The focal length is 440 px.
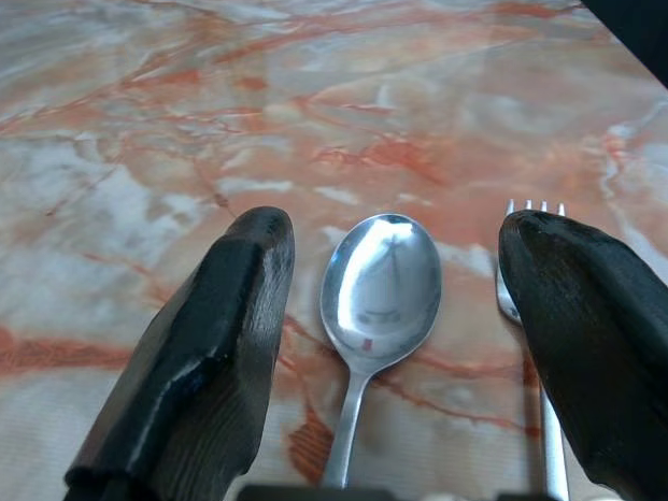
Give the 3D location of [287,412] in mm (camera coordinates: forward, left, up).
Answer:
(127, 13, -47)

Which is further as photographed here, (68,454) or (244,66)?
(244,66)

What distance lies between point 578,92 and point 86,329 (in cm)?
26.5

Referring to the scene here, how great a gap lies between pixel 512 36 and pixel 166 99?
0.238m

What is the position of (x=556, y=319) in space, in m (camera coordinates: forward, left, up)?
(0.077, -0.039, -0.012)

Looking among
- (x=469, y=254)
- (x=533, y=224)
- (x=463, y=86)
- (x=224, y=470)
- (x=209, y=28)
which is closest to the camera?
(x=224, y=470)

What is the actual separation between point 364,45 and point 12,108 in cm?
23.3

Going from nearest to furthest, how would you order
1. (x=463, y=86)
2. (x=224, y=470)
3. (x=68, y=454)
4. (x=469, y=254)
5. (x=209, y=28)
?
(x=224, y=470) < (x=68, y=454) < (x=469, y=254) < (x=463, y=86) < (x=209, y=28)

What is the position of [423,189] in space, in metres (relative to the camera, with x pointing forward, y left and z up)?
(0.194, -0.040, 0.027)

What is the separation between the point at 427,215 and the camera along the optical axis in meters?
0.182

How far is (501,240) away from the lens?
0.104m

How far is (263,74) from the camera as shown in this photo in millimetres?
290

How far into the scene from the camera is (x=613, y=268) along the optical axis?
6.6 centimetres

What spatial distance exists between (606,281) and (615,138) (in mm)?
181

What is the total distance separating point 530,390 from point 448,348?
0.026 meters

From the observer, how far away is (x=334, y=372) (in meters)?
0.135

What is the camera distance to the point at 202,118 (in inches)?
9.94

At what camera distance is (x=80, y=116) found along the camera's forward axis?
261 millimetres

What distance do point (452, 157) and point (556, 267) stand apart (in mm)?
144

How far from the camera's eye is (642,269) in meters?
0.066

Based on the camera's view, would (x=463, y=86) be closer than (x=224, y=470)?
No

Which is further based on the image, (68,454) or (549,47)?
(549,47)

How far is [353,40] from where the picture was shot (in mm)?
315
